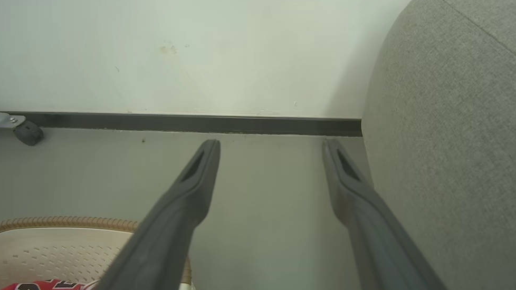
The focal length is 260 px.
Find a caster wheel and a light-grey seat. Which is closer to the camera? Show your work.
Caster wheel: pixel (27, 133), depth ~ 59.0 cm
Light-grey seat: pixel (497, 115), depth ~ 14.6 cm
Compare the depths: 14.6 < 59.0
Closer to the camera: light-grey seat
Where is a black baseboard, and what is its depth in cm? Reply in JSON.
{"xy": [196, 124], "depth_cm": 58.5}
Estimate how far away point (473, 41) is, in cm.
18.6
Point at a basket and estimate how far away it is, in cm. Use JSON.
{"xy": [48, 247], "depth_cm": 31.3}
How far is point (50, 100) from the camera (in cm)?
59.6
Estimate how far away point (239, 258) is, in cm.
39.5
